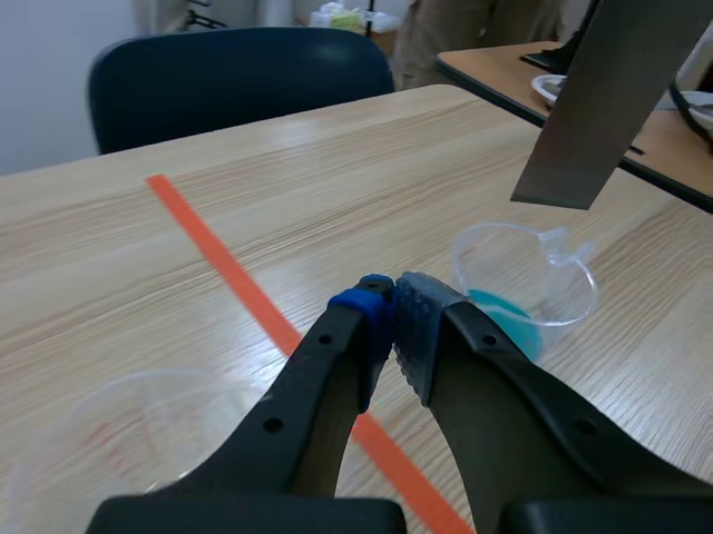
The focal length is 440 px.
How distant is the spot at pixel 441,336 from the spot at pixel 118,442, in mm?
About 179 mm.
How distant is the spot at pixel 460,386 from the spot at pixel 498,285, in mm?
About 262 mm.
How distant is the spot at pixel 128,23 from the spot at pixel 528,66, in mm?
About 1573 mm.
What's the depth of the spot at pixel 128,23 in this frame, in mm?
Maybe 1671 mm.
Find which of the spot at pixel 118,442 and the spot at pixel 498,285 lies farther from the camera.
The spot at pixel 498,285.
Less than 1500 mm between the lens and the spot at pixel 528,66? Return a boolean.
True
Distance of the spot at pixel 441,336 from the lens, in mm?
Approximately 106 mm.
